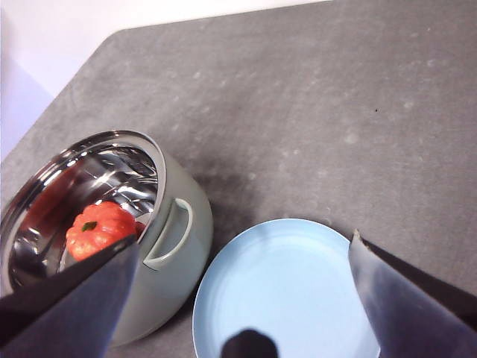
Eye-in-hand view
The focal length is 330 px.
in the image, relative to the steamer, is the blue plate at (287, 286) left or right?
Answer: right
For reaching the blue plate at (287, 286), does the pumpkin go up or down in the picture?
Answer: down
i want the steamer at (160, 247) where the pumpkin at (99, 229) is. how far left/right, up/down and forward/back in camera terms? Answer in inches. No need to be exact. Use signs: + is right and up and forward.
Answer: -3, 0, 2
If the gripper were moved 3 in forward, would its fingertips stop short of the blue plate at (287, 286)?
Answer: Yes.
